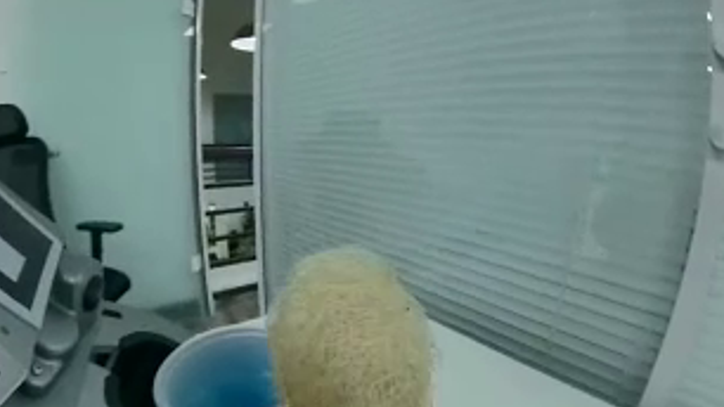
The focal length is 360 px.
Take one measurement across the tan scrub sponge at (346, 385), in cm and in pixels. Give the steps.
Real span ~ 4.5 cm
Edge pixels: (283, 397), (432, 369)
Span in the image = sqrt((432 - 283)**2 + (397 - 369)**2) = 152 px
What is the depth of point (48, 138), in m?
1.27
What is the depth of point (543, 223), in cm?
45.4
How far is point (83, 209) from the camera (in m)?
1.42
